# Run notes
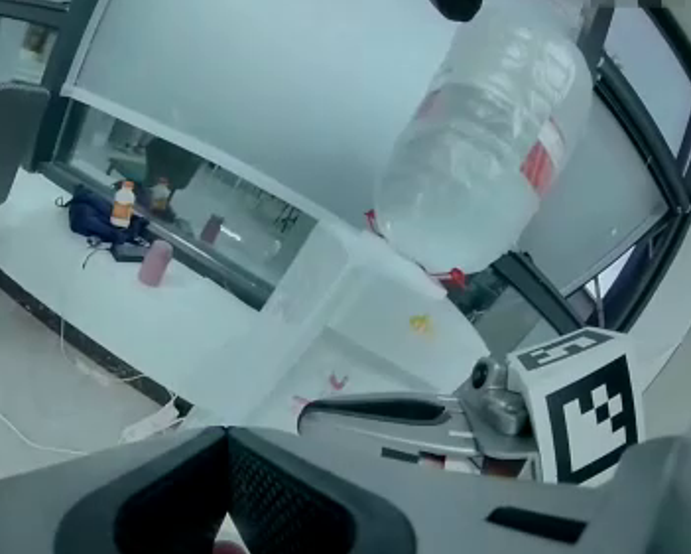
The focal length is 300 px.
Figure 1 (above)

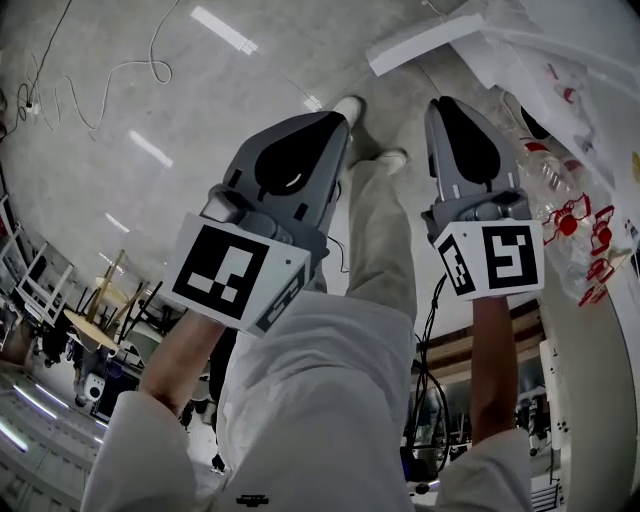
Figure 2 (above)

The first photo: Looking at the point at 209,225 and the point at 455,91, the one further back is the point at 209,225.
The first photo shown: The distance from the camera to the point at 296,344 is 423 millimeters.
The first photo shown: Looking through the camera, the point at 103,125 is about 893 millimeters away.
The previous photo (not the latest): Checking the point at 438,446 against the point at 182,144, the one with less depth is the point at 438,446.
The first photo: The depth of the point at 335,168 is 1001 millimeters.
